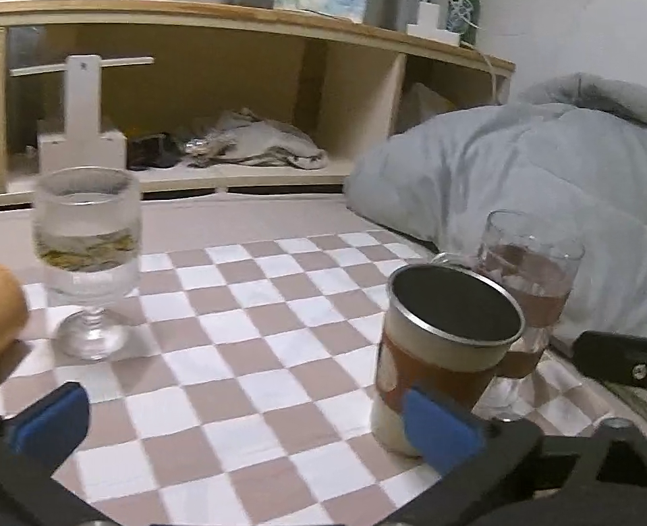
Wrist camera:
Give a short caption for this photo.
Gripper near a cup and glasses on a checkered cloth

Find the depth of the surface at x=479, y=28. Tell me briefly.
Depth: 1161 mm.

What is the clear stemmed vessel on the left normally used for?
Holding drinks

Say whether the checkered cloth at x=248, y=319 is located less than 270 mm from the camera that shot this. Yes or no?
No

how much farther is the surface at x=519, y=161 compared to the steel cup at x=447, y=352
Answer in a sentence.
The surface at x=519, y=161 sits 437 mm further back.

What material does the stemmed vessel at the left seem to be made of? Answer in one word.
Glass

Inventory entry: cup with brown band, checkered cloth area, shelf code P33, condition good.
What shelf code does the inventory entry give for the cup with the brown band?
P33

